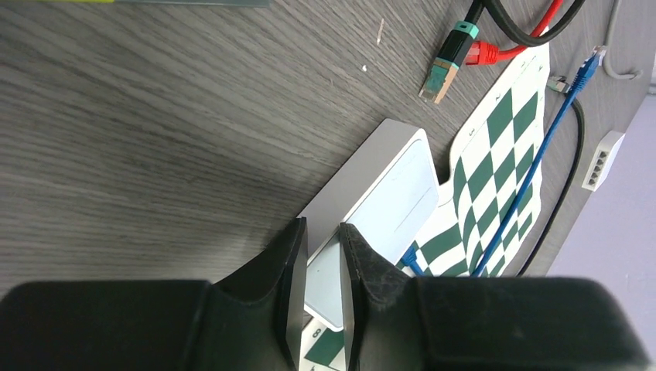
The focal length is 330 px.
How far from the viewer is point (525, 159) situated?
1.174ft

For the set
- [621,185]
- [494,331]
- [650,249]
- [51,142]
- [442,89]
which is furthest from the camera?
[621,185]

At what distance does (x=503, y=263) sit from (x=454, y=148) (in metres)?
0.31

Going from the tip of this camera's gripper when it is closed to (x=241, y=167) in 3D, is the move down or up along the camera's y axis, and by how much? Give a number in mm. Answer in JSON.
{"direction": "up", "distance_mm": 26}

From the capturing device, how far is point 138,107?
0.10 meters

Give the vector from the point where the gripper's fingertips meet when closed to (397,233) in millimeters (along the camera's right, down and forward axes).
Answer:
(41, 8, 36)

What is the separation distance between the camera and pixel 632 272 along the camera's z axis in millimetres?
727

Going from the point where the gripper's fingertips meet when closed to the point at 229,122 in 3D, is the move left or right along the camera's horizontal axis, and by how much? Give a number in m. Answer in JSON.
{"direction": "left", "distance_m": 0.033}

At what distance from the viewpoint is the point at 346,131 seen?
164mm

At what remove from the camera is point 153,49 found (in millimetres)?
97

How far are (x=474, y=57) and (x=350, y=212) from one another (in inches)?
4.94

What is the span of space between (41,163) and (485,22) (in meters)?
0.23

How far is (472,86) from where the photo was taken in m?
0.23

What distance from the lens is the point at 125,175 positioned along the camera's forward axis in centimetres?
10.5

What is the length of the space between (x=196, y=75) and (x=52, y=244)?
0.07 m

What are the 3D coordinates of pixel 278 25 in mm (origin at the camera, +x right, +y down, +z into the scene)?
(-18, -58, 120)

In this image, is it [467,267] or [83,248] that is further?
[467,267]

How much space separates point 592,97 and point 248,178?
1.701 ft

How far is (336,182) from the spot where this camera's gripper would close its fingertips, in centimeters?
2.6

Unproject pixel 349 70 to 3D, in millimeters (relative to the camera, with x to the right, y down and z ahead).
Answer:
(10, -52, 150)

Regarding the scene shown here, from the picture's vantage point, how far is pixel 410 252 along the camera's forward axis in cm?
24.3

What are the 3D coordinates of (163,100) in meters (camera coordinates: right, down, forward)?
(-0.052, -0.027, 0.104)

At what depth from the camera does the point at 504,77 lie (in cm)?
25.2

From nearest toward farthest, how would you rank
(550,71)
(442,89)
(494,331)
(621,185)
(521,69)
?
(494,331) < (442,89) < (521,69) < (550,71) < (621,185)

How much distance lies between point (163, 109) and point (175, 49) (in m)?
0.02

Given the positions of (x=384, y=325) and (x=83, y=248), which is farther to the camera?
(x=83, y=248)

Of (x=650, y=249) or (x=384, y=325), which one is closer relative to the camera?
(x=384, y=325)
